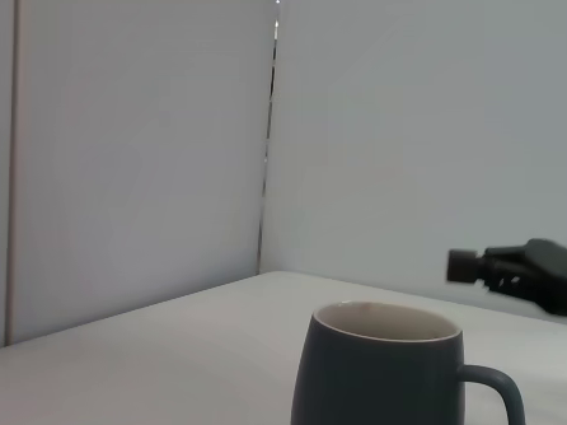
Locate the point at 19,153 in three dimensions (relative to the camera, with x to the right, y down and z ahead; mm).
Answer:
(-195, -44, 587)

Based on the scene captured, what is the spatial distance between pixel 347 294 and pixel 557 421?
0.369 meters

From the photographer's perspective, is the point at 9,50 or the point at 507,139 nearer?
the point at 9,50

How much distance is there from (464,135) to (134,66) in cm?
36.5

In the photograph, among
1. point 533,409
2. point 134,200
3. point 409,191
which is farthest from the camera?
point 409,191

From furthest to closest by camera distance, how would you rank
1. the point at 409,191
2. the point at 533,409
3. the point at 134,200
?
the point at 409,191 > the point at 134,200 > the point at 533,409

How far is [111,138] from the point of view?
673 mm

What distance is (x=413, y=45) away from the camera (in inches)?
33.78

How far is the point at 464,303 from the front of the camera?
0.864 meters

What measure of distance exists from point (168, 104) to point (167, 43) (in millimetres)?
56

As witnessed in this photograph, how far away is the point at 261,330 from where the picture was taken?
705 millimetres

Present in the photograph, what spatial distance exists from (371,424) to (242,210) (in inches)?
21.59

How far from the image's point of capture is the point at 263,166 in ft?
3.097

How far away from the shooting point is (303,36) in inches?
36.26

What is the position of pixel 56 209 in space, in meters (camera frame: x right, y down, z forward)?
(-0.181, -0.002, 0.629)

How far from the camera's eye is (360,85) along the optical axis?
35.24 inches

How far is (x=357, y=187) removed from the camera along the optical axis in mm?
914

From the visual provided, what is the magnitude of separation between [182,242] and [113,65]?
0.705 feet

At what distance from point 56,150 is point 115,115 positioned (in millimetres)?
74

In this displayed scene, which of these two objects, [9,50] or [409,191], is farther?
[409,191]

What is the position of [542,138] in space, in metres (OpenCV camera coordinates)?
(0.269, -0.078, 0.802)

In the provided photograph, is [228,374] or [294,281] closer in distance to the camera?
[228,374]

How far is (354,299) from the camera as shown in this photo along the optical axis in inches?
33.59
